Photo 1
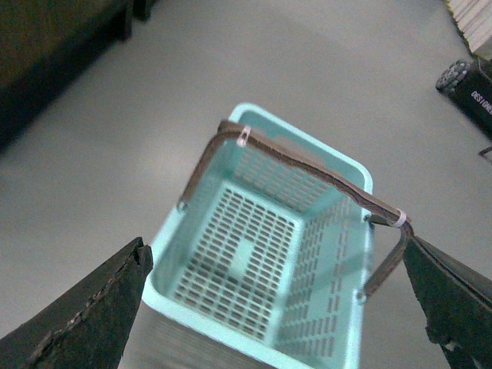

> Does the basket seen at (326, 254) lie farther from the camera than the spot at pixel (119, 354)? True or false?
True
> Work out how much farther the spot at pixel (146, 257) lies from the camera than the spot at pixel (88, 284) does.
By about 2.1 centimeters.
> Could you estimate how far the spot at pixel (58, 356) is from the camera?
The camera is 6.0 centimeters from the spot at pixel (58, 356).
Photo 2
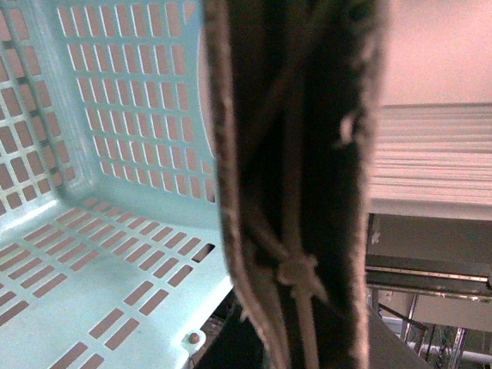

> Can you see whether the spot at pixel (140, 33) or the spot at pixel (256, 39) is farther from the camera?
The spot at pixel (140, 33) lies farther out.
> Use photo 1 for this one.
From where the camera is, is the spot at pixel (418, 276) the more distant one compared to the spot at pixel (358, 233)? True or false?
False
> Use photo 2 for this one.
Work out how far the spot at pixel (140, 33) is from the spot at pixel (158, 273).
Approximately 18.6 centimeters.
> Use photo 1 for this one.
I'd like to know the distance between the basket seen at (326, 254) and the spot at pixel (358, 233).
About 8.7 centimeters.
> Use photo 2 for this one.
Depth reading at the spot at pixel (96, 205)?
Around 34.4 centimeters.
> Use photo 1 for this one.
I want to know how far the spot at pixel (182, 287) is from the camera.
The depth is 55.3 centimeters.
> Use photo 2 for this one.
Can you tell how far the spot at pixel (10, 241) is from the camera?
It's 30.5 centimeters away.
